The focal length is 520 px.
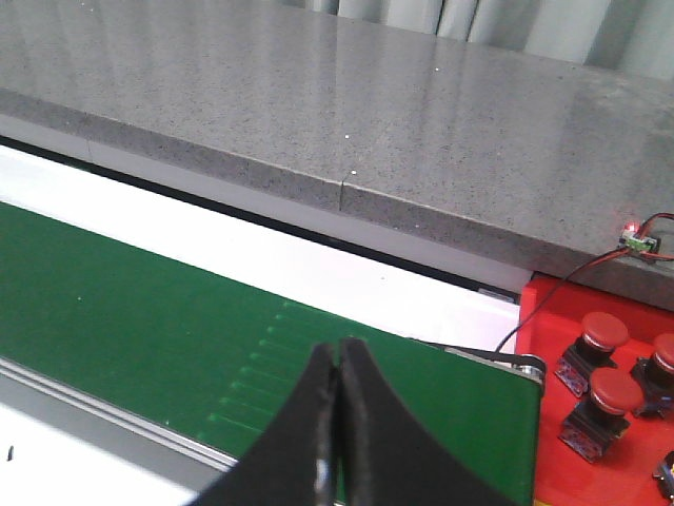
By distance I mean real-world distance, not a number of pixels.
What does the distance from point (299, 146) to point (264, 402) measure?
340 millimetres

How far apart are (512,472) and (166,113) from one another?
556 millimetres

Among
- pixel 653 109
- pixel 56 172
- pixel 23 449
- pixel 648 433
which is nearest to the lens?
pixel 23 449

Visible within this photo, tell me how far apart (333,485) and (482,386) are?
357 millimetres

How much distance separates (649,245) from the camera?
492 mm

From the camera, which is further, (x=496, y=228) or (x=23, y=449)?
(x=496, y=228)

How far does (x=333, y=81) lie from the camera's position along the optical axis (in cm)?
79.5

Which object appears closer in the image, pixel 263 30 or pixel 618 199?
pixel 618 199

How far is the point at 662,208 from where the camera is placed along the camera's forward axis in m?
0.577

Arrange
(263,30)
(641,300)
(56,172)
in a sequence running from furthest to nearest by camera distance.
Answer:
(263,30), (56,172), (641,300)

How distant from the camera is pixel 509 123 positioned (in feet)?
2.387

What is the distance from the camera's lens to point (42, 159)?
0.737m

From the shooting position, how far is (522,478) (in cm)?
34.2

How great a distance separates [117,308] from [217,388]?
12.1cm

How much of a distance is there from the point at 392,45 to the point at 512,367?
2.346 feet

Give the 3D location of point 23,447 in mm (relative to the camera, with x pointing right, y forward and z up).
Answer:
(-240, 404, -160)

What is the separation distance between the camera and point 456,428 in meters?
0.367

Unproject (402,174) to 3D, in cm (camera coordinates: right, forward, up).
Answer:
(7.9, 59.0, 7.6)

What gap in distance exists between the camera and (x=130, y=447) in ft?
1.348

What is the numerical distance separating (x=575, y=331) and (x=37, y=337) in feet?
1.644

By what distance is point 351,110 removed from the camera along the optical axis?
0.719m

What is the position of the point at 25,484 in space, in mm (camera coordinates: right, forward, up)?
(-225, 382, -178)

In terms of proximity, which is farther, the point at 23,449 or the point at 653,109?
the point at 653,109
